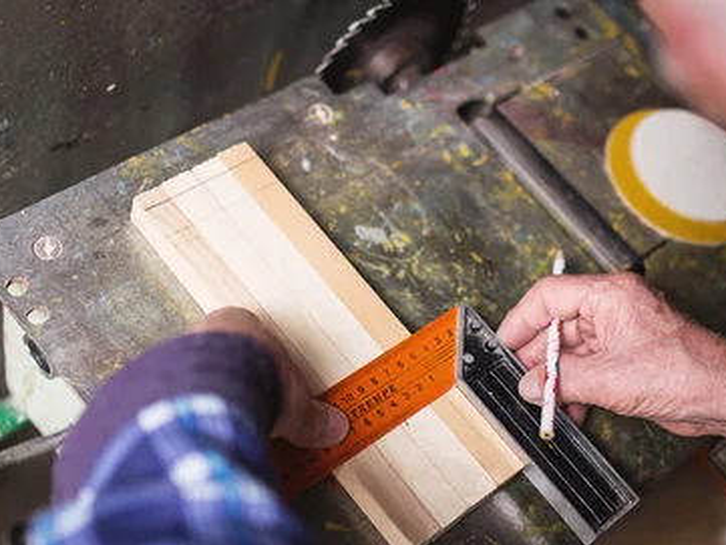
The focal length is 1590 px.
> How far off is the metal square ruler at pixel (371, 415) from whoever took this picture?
It's 891 mm away.
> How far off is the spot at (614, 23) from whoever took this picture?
It's 1139 mm away.
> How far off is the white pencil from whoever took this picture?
It's 926 mm away.
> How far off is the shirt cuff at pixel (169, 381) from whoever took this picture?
It's 737 mm away.
